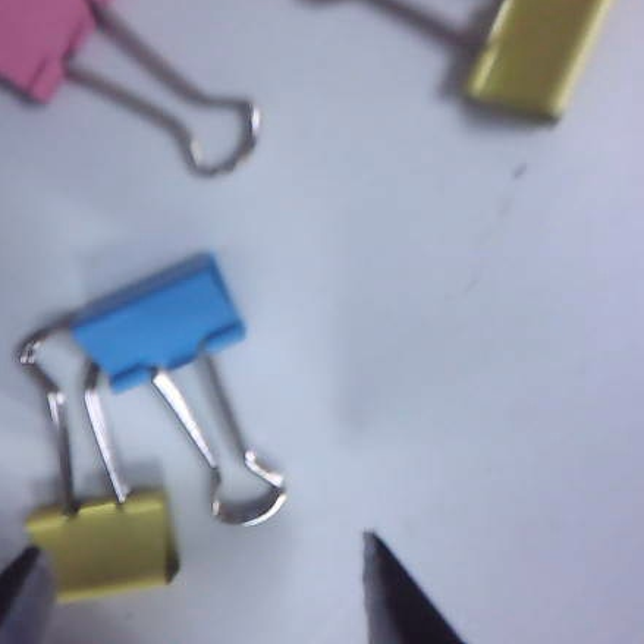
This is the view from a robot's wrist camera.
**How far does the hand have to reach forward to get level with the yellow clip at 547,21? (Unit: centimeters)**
4.3 centimeters

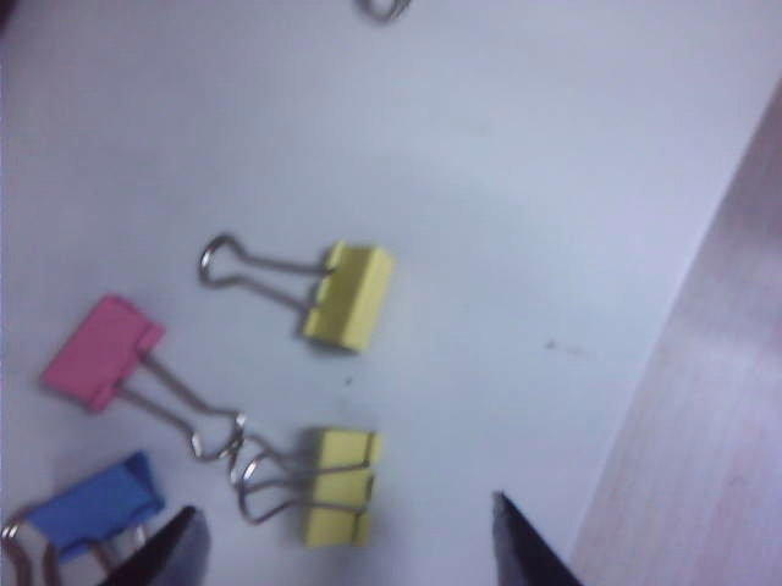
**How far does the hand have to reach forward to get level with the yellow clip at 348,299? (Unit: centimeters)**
5.4 centimeters

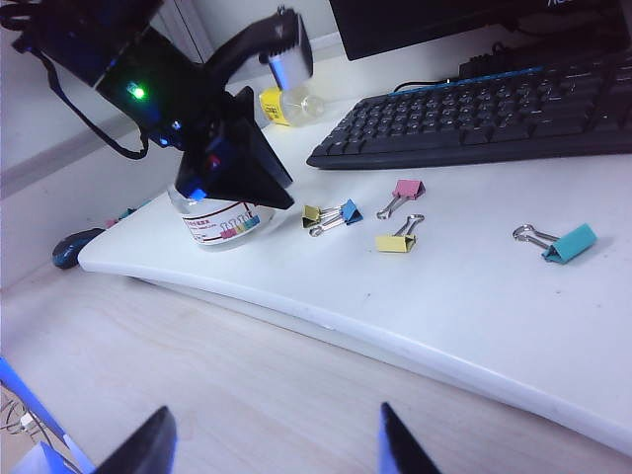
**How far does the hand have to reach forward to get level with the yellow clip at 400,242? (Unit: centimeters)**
21.3 centimeters

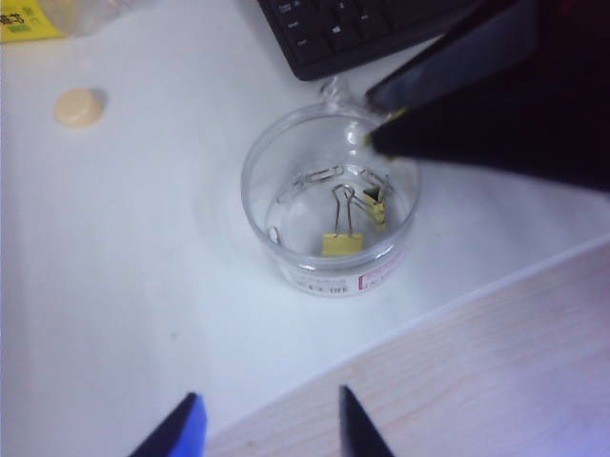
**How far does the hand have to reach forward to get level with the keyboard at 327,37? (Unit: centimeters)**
29.5 centimeters

